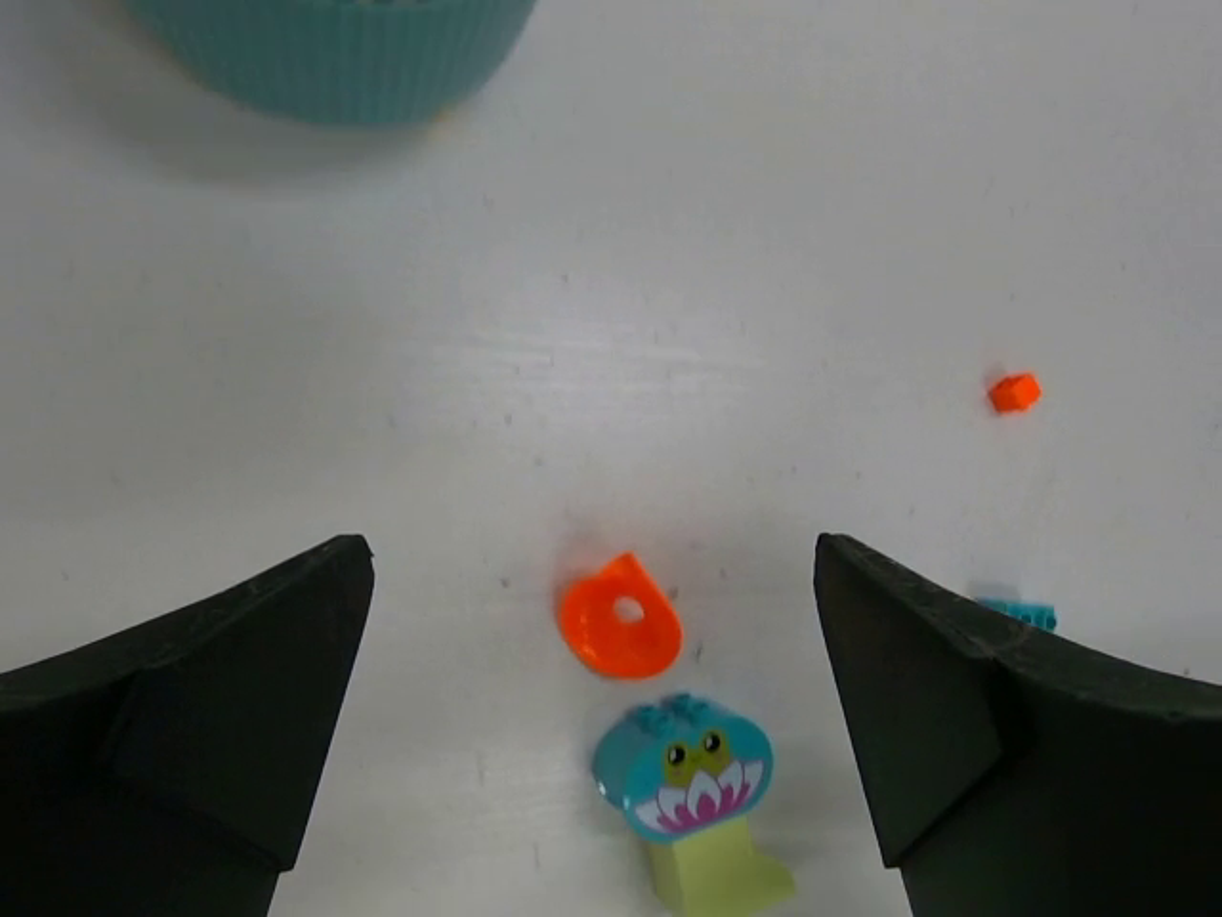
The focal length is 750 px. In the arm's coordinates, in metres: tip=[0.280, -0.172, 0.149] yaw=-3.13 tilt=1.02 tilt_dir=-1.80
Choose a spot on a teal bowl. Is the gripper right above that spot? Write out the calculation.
Teal bowl: at (325, 62)
Where the gripper would land: (467, 543)
Error right in the picture ≈ -0.053 m
Error up in the picture ≈ 0.137 m
Picture right, in the arm's axes = (cos(yaw), sin(yaw)) = (cos(-3.13), sin(-3.13)) = (-1.000, -0.012)
Picture up, in the arm's axes = (-sin(yaw), cos(yaw)) = (0.012, -1.000)
Move = error right × picture right + error up × picture up = -0.053 × (-1.000, -0.012) + 0.137 × (0.012, -1.000) = (0.055, -0.136) m
Target = tip + move = (0.280, -0.172) + (0.055, -0.136) = (0.335, -0.308) m
Length of the move = √(0.055² + (-0.136)²) = 0.147 m
Lined up (within 0.02 m)? 0.147 ≥ 0.02, so no
